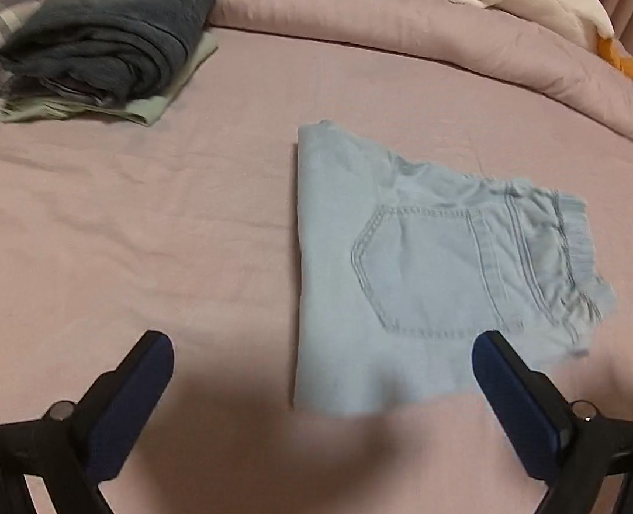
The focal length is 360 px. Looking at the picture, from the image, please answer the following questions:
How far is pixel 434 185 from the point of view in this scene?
0.28 metres

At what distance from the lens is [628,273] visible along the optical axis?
289mm

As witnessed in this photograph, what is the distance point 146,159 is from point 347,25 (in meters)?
0.32

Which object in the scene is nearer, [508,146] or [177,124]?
[177,124]

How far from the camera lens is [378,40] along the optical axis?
1.391 feet

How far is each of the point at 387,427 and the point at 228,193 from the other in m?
0.20

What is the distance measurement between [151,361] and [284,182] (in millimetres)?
219

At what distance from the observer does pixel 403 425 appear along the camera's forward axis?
0.666ft

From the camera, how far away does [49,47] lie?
0.23m

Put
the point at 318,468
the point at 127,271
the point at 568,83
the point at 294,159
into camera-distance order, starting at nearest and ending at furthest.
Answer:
the point at 318,468 < the point at 127,271 < the point at 294,159 < the point at 568,83

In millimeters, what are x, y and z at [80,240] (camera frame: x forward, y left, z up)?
(231, 178, 9)

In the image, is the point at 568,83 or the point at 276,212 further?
the point at 568,83

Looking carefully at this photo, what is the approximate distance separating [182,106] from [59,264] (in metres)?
0.20

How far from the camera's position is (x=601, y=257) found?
0.970 ft

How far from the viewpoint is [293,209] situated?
0.28m

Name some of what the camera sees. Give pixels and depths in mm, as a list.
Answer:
- pale green garment (139, 107): 297 mm

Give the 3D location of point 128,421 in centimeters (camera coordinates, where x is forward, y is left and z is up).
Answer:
(7.6, 4.8, -4.2)

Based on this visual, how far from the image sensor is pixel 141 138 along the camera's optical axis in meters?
0.30
